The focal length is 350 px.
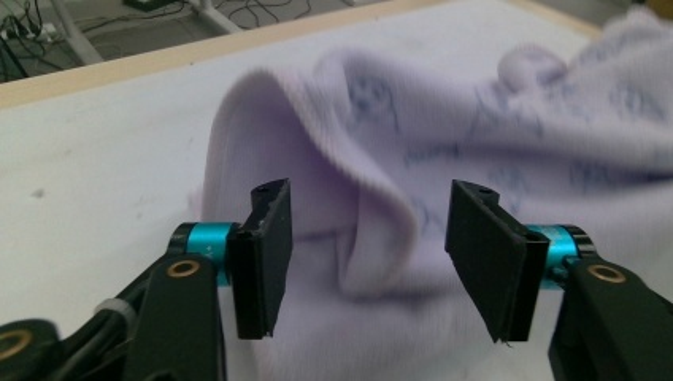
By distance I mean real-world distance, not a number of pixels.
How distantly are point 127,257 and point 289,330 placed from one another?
3.72 inches

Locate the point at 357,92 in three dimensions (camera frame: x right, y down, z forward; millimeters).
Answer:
(9, -42, 148)

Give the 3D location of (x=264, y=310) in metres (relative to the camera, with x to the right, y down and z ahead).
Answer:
(-0.015, 0.025, 0.072)

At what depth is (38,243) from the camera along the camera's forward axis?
166 mm

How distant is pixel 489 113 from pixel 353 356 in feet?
0.40

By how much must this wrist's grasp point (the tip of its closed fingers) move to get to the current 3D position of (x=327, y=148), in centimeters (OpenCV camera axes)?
(-1.3, -2.2, 0.4)

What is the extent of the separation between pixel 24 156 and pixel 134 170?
0.217 ft

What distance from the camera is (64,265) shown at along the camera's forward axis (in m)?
0.16

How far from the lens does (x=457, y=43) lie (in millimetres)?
349

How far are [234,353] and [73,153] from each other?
16.5cm

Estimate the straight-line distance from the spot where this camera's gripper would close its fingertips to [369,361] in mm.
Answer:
54

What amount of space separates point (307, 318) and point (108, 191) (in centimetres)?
13.8

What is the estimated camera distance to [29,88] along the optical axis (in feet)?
0.84

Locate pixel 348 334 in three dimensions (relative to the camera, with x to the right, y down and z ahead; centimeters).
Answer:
(0.4, 5.2, 12.4)

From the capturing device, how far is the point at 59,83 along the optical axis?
10.32 inches

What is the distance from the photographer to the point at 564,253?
0.246 ft

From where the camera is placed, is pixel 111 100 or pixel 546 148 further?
pixel 111 100

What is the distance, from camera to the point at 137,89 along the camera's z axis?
0.25 meters

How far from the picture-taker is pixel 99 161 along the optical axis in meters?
0.20

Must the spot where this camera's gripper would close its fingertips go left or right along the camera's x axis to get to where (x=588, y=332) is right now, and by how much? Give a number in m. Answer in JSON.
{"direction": "right", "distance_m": 0.033}

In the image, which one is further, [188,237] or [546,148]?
[546,148]

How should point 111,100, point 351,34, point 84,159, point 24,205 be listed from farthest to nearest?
1. point 351,34
2. point 111,100
3. point 84,159
4. point 24,205

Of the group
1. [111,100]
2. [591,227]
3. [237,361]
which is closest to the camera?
[237,361]

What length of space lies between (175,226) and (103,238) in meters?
0.03

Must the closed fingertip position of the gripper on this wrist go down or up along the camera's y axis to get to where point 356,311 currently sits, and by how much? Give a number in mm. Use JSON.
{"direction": "down", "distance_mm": 40}

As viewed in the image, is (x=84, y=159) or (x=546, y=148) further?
(x=84, y=159)

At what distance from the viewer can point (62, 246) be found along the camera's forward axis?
0.543 ft
